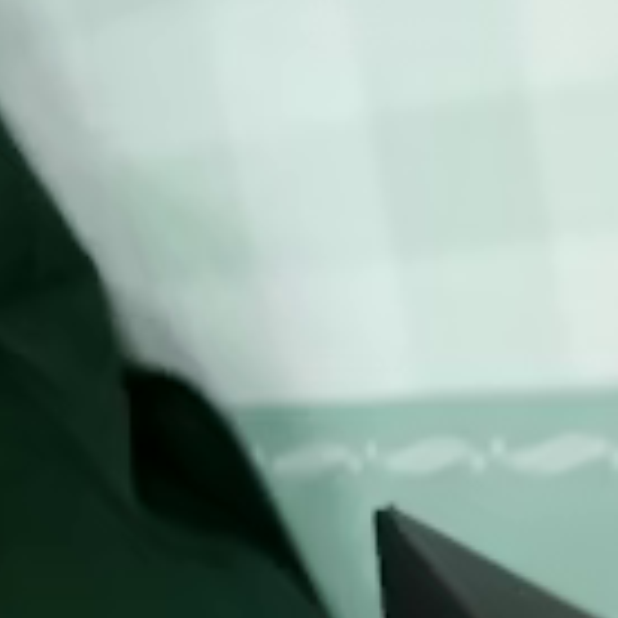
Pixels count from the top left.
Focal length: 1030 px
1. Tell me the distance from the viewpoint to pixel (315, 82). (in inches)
11.1 in.
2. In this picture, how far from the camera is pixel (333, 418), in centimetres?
30.7 cm.
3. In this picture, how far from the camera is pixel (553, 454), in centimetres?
28.5 cm.
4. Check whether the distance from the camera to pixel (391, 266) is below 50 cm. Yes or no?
Yes.
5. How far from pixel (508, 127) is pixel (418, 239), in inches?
1.4 in.
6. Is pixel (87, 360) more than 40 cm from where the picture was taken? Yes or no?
No.
